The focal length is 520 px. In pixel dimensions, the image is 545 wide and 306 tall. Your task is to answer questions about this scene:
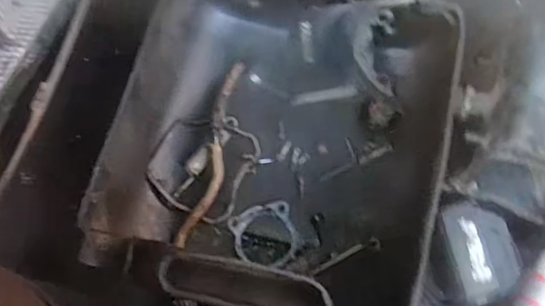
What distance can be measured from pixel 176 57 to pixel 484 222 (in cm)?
42.8

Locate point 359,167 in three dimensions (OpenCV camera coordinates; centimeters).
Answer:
(11.3, 1.9, 67.6)

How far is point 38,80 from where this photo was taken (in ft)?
1.569

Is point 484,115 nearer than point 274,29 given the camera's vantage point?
Yes

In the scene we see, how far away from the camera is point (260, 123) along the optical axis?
71.2 cm

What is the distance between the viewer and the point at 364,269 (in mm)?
645

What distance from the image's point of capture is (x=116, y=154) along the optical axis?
1.957 feet

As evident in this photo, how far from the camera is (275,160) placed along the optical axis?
0.694 m

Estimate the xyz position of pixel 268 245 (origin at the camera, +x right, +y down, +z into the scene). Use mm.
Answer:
(-5, 118, 668)

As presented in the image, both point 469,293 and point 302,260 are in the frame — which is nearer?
point 469,293

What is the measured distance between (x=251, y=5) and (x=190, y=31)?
0.302ft

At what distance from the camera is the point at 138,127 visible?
2.067ft

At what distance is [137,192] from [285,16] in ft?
1.011

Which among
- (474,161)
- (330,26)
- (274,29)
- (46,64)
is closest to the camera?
(46,64)

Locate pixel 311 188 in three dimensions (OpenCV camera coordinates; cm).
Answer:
(5.1, 4.6, 68.0)

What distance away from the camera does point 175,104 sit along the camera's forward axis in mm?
687

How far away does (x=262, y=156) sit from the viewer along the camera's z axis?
0.696 metres

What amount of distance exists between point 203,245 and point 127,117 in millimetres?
188

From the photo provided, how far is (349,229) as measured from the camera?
2.166 feet

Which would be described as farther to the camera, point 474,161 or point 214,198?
point 214,198

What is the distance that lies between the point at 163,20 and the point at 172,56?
0.049 metres

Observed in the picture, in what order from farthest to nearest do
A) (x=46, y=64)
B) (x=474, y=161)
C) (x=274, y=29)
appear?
1. (x=274, y=29)
2. (x=474, y=161)
3. (x=46, y=64)

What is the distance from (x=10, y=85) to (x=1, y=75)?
1.0 centimetres
